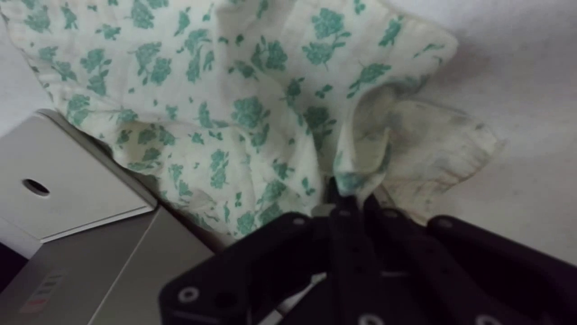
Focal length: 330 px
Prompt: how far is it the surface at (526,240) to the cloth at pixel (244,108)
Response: 8.4 inches

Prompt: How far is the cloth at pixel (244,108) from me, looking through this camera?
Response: 6.3 inches

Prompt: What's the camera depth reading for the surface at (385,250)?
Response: 4.8 inches

